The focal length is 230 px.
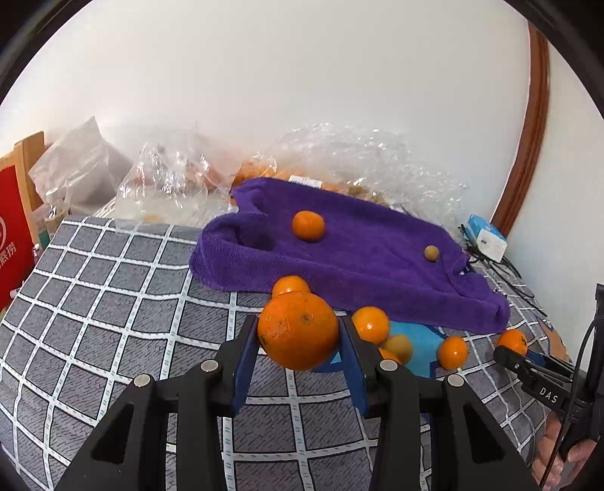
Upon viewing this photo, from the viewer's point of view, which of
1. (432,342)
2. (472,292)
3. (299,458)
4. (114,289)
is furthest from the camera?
(472,292)

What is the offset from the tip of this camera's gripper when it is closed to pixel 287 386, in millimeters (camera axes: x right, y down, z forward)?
(-7, 48, 8)

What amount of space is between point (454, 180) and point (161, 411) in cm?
54.3

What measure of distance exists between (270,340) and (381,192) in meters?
0.37

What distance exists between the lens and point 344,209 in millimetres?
353

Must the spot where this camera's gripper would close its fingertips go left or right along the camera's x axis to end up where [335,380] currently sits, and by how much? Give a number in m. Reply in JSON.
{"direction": "right", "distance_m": 0.026}

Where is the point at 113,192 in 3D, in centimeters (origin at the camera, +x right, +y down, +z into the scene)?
(-40.3, -15.3, 37.3)

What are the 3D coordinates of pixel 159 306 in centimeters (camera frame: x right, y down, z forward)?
(-11.2, 3.6, 16.1)

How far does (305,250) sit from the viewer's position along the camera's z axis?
10.11 inches

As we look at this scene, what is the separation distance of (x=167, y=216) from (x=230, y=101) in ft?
0.96

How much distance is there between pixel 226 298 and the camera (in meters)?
0.19

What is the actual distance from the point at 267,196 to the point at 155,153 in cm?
19.0

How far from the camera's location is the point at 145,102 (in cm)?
33.8

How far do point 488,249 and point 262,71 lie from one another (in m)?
0.63

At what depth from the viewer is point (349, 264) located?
0.26 metres

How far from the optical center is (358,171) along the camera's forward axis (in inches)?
16.36

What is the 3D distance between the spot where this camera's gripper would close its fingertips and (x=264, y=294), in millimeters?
75

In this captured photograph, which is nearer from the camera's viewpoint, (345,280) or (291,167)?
(345,280)

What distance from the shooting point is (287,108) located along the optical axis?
0.39 m

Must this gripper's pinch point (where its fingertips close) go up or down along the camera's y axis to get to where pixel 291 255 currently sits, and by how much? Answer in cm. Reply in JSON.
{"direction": "up", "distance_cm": 4.2}

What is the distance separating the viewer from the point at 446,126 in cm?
39.9

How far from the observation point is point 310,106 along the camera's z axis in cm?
38.9

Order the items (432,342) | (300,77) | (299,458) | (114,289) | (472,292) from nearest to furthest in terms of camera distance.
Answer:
(299,458) < (114,289) < (432,342) < (472,292) < (300,77)

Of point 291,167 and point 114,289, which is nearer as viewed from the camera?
point 114,289

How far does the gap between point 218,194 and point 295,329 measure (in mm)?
245

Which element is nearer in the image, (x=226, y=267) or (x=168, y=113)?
(x=226, y=267)

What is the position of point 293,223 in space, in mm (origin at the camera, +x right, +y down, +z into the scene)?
(-5, -45, 270)
